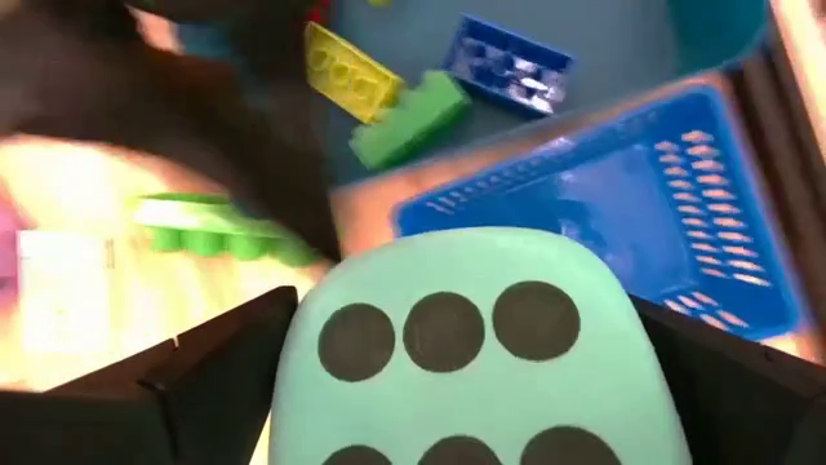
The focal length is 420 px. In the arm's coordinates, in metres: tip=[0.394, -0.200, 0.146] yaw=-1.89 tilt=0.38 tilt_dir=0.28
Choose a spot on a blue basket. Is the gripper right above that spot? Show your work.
Blue basket: at (620, 213)
Going straight down, the gripper lands at: (454, 305)
Error right in the image: about 0.074 m
Error up in the image: about 0.024 m
Image right, in the arm's axes = (cos(yaw), sin(yaw)) = (cos(-1.89), sin(-1.89)) = (-0.314, -0.949)
Image up, in the arm's axes = (-sin(yaw), cos(yaw)) = (0.949, -0.314)
Move = error right * image right + error up * image up = 0.074 * (-0.314, -0.949) + 0.024 * (0.949, -0.314) = (0.000, -0.078) m
Target = tip + move = (0.394, -0.200) + (0.000, -0.078) = (0.394, -0.278) m
Length of the move = sqrt(0.000^2 + (-0.078)^2) = 0.078 m
Lined up (within 0.02 m)? 0.078 >= 0.02, so no
